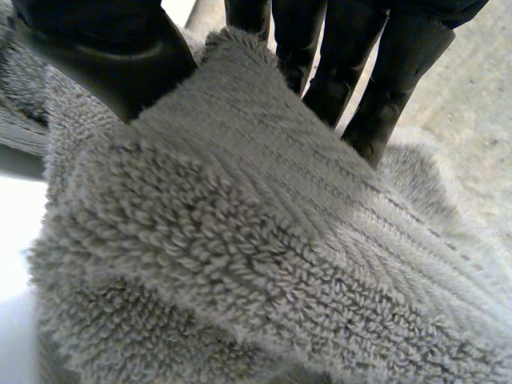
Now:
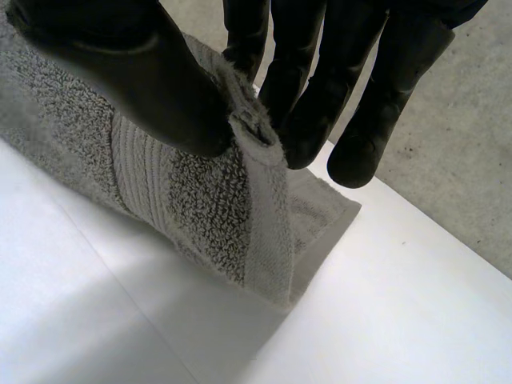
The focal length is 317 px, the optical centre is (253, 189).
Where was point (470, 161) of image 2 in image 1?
out of view
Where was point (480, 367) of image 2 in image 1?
out of view
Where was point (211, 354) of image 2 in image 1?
out of view
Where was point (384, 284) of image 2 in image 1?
out of view
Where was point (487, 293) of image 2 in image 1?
out of view
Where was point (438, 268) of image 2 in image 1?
out of view
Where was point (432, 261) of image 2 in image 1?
out of view
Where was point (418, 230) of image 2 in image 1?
out of view
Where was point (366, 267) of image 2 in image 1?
out of view
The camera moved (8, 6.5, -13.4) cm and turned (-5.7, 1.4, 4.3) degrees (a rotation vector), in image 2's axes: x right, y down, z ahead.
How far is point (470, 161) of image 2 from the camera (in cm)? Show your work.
In image 1: out of view, so can't triangulate
Depth ≈ 52.8 cm
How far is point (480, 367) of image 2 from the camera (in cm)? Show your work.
In image 1: out of view, so can't triangulate
Depth ≈ 26.4 cm
